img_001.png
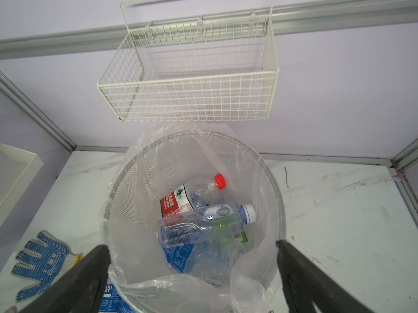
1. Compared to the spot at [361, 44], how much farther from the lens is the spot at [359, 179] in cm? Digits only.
20.9
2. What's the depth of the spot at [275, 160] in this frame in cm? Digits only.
61.3
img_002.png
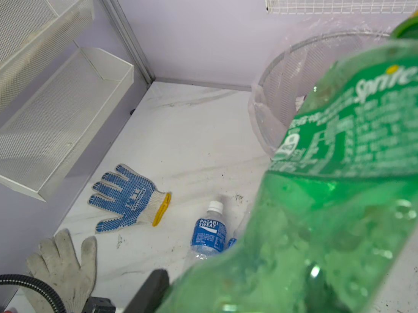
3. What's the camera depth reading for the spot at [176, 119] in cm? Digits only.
75.6
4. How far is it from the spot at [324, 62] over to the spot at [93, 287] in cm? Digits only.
59.9
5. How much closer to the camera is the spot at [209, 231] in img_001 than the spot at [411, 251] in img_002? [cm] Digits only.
6.5
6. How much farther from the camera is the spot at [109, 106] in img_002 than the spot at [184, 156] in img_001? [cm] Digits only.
24.6
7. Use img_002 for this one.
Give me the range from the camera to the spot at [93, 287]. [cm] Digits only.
56.7
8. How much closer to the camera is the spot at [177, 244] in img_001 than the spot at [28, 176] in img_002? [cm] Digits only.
23.6
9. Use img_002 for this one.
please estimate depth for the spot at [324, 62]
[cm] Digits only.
38.8
